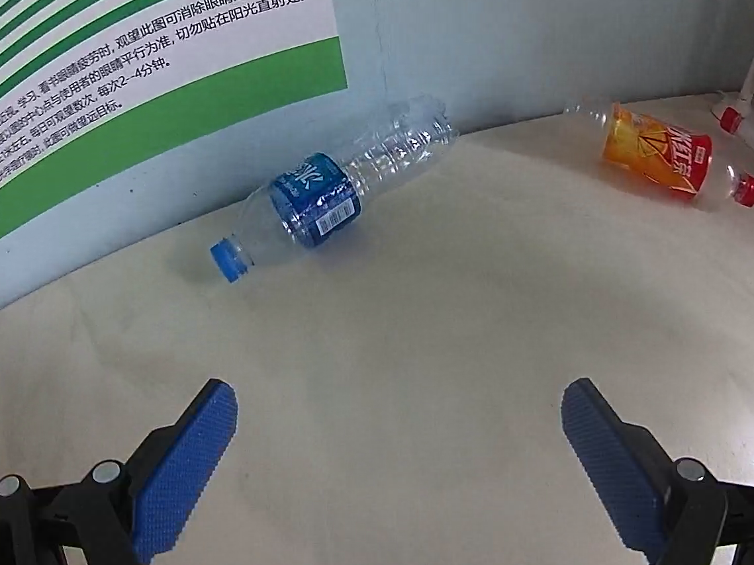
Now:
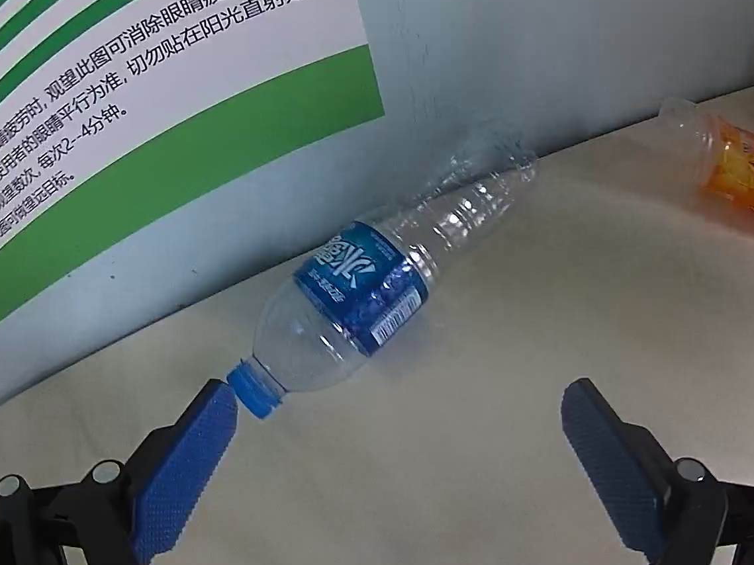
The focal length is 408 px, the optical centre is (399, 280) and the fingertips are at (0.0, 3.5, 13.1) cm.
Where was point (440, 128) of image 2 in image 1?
[387, 101]
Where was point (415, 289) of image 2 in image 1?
[350, 199]
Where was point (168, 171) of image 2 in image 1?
[190, 112]
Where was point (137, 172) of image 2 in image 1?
[168, 109]
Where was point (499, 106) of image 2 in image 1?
[435, 89]
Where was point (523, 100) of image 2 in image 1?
[458, 89]
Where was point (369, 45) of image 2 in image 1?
[339, 37]
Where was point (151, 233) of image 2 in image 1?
[168, 158]
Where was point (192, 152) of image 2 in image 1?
[209, 100]
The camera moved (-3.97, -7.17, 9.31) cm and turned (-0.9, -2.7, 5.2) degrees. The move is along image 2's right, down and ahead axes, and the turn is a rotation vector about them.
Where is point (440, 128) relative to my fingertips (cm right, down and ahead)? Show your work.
Match in image 1: (387, 101)
Lens distortion: too large to triangulate
Depth by eye: about 29.2 cm
Right of the camera: about 3.1 cm
Down from the camera: about -11.5 cm
Offset = (right, down, depth) - fingertips = (3.1, -11.5, 29.2) - (0.0, 3.5, 13.1) = (3.1, -15.0, 16.1) cm
If I closed now, would that point be between the fingertips? no
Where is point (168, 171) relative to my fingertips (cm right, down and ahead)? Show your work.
Match in image 1: (190, 112)
Lens distortion: too large to triangulate
Depth by eye: about 23.1 cm
Right of the camera: about -15.3 cm
Down from the camera: about -7.2 cm
Offset = (right, down, depth) - fingertips = (-15.3, -7.2, 23.1) - (0.0, 3.5, 13.1) = (-15.3, -10.7, 10.0) cm
If I closed now, would that point be between the fingertips? no
